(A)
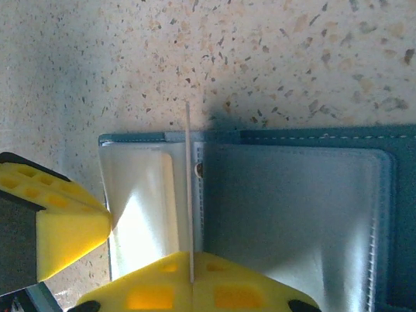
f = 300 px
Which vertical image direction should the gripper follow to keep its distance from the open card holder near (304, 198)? Down
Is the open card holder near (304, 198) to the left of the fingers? No
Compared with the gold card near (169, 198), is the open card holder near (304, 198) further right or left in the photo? Right
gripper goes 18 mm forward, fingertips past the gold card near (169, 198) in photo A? No
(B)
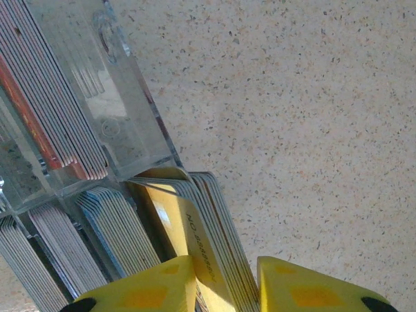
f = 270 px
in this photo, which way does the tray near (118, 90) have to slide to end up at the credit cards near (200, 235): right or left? Right
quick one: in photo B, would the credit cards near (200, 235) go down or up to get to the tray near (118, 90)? Up
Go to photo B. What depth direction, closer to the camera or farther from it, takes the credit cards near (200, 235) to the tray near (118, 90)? Farther
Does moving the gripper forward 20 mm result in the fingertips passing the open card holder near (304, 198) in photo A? Yes
